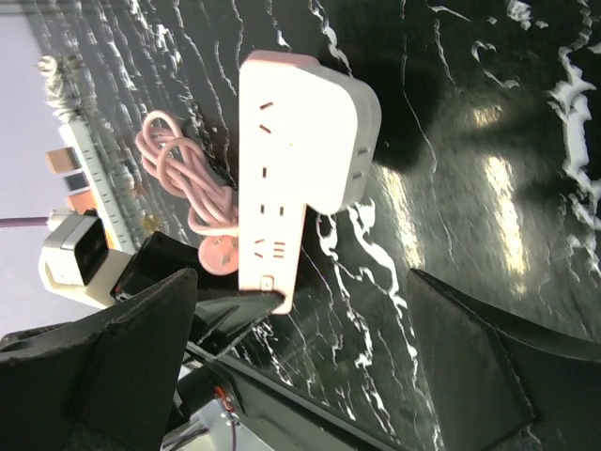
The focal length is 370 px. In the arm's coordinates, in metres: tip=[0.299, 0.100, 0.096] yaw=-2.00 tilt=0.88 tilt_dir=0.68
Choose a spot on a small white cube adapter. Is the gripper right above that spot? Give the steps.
Small white cube adapter: at (310, 117)
Spot straight below the gripper: (417, 211)
Error right in the image ≈ -0.037 m
Error up in the image ≈ 0.051 m
Image right, in the arm's axes = (cos(yaw), sin(yaw)) = (cos(-2.00), sin(-2.00)) = (-0.416, -0.909)
Image up, in the arm's axes = (-sin(yaw), cos(yaw)) = (0.909, -0.416)
Move = error right × image right + error up × image up = -0.037 × (-0.416, -0.909) + 0.051 × (0.909, -0.416) = (0.062, 0.012) m
Goal = tip + move = (0.299, 0.100) + (0.062, 0.012) = (0.361, 0.112) m
Length of the move = √(0.062² + 0.012²) = 0.063 m
Lined up (within 0.02 m)? 0.063 ≥ 0.02, so no
